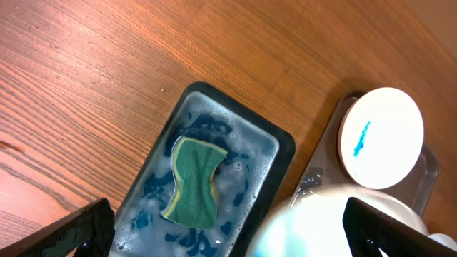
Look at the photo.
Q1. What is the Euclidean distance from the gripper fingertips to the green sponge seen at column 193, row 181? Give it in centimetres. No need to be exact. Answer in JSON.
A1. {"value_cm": 21}

